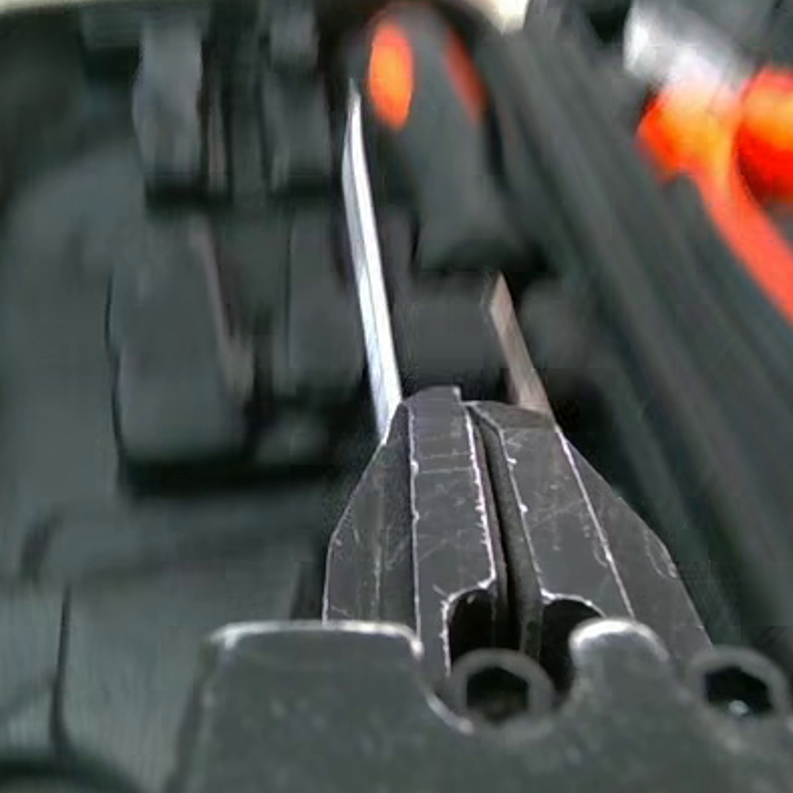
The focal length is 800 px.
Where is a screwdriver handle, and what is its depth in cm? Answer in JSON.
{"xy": [425, 97], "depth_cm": 17.8}
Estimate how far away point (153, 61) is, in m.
0.191
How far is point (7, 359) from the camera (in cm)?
15.0
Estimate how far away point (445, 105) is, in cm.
17.7
